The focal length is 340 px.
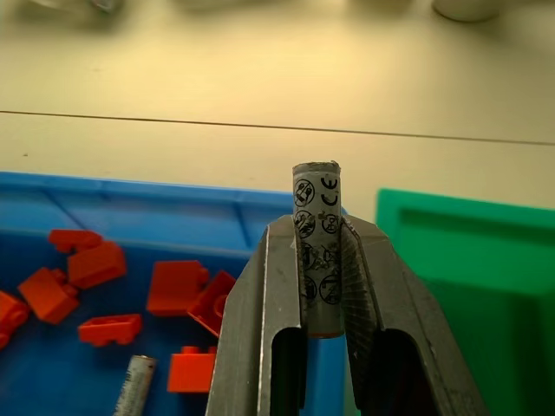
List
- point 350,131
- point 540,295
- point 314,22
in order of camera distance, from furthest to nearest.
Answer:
point 314,22 > point 350,131 > point 540,295

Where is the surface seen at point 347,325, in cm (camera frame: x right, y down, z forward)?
(1.6, 2.7, 7.7)

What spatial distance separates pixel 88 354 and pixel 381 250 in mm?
204

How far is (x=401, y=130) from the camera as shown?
28.6 cm

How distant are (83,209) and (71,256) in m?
0.036

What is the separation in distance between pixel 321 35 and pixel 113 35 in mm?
232

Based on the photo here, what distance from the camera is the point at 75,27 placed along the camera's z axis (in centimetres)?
39.5

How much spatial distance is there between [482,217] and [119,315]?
0.213m

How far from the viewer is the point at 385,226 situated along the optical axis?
16.1 centimetres

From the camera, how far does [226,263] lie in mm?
227

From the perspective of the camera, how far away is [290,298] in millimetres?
62

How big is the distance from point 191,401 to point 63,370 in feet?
0.265

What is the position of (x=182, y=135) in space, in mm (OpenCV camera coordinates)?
(-80, -61, 300)

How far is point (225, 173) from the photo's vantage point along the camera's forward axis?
275mm

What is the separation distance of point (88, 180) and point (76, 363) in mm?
109

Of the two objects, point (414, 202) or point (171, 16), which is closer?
point (414, 202)

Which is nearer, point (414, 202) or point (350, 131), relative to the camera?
point (414, 202)

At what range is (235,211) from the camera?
195 millimetres

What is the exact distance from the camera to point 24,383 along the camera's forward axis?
19.9 cm

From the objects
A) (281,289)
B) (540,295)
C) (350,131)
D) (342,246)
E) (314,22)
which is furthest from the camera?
(314,22)

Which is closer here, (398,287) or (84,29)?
(398,287)

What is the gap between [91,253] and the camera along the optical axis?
0.735 feet

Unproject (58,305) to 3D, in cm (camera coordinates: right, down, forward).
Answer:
(-13.2, 6.1, 20.8)
